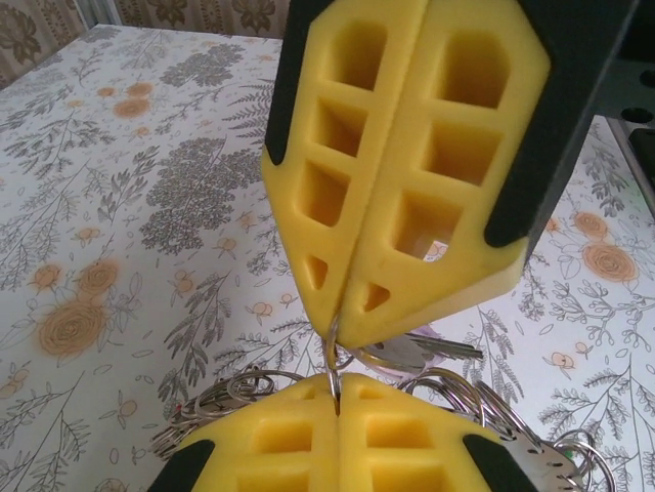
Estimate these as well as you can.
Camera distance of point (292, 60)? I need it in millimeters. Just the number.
72

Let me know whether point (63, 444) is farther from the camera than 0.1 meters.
yes

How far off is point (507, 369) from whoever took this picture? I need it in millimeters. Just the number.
254

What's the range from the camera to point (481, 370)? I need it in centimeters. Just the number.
25.3

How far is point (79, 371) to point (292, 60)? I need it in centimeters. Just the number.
26.0

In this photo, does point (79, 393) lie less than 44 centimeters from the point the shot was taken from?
yes

